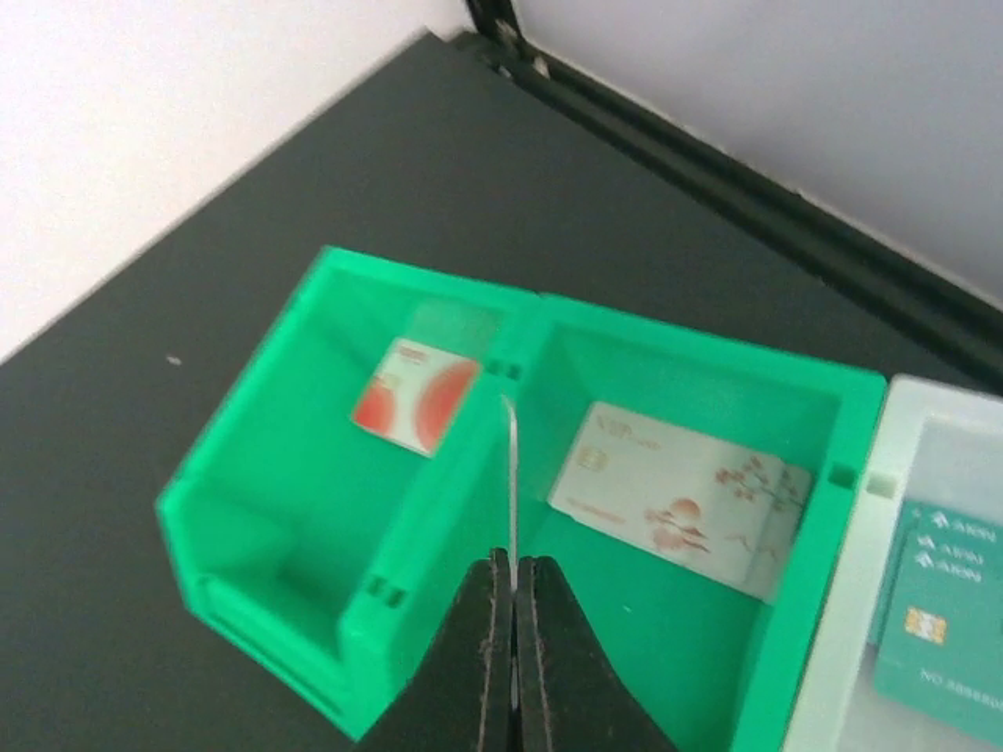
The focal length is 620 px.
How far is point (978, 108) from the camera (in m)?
0.235
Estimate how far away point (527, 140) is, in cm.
41.0
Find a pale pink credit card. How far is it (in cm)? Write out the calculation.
Location: (412, 398)
Edge pixels: (390, 439), (438, 349)
Size in pixels = √((438 - 390)² + (439 - 349)²) = 102 px
True size ≈ 5.5 cm
Depth = focal length · true size / size in pixels = 620 · 5.5 / 102 = 33.4 cm
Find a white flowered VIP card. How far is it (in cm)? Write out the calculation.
Location: (684, 494)
Edge pixels: (568, 456), (764, 525)
Size in pixels = √((764 - 568)² + (525 - 456)²) = 208 px
True size ≈ 8.6 cm
Depth = focal length · true size / size in pixels = 620 · 8.6 / 208 = 25.6 cm
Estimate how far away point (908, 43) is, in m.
0.242
